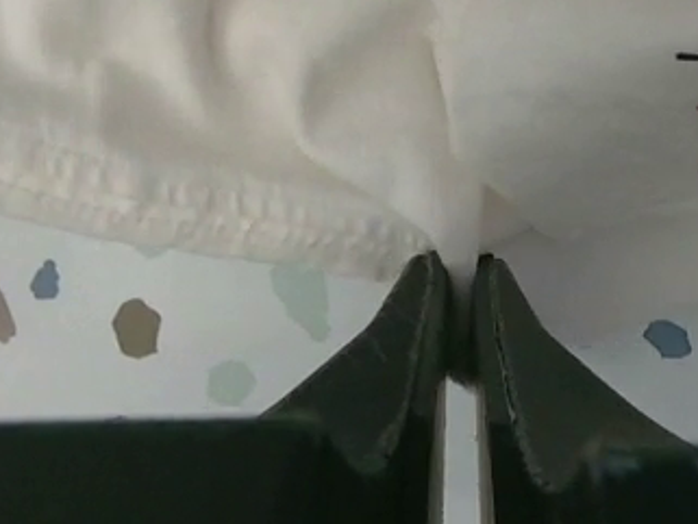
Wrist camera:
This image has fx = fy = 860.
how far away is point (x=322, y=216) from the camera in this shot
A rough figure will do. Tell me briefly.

From the lens, point (x=322, y=216) is about 0.16 m away.

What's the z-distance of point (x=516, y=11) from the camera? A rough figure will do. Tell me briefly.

In camera coordinates, point (x=516, y=11) has a depth of 0.12 m.

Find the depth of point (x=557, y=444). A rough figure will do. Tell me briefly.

The camera is separated from point (x=557, y=444) by 0.07 m.

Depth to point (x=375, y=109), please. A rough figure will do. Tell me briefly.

From the viewpoint of this photo, point (x=375, y=109) is 0.14 m away.

